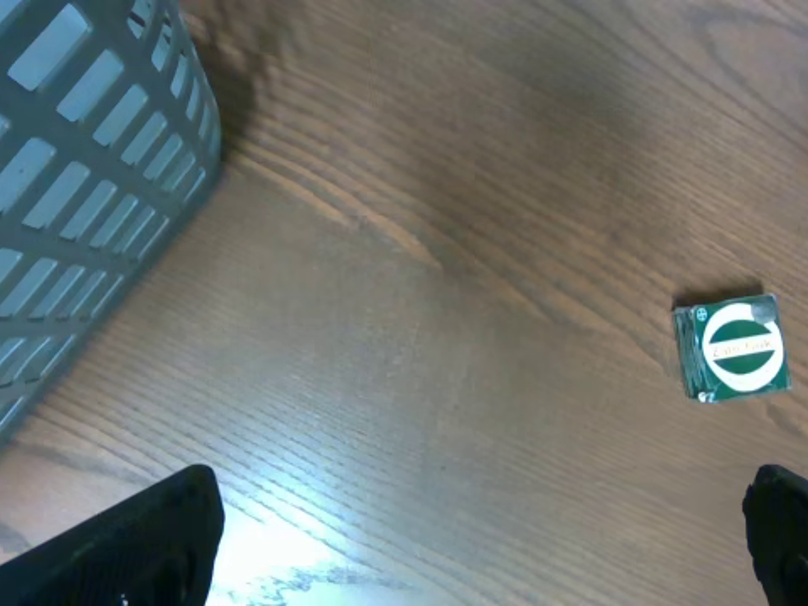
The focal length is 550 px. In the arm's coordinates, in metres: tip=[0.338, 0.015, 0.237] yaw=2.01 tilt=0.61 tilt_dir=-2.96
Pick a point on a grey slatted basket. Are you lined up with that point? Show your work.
Grey slatted basket: pixel (79, 118)
Where the gripper would land if lowered vertically: (405, 412)
Error right in the picture ≈ -0.114 m
Error up in the picture ≈ 0.103 m
Picture right, in the arm's axes = (cos(yaw), sin(yaw)) = (cos(2.01), sin(2.01)) = (-0.425, 0.905)
Picture up, in the arm's axes = (-sin(yaw), cos(yaw)) = (-0.905, -0.425)
Move = error right * picture right + error up * picture up = -0.114 * (-0.425, 0.905) + 0.103 * (-0.905, -0.425) = (-0.045, -0.147) m
Target = tip + move = (0.338, 0.015) + (-0.045, -0.147) = (0.293, -0.132) m
Distance to move = sqrt((-0.045)^2 + (-0.147)^2) = 0.154 m
Lined up (within 0.02 m)? 0.154 >= 0.02, so no
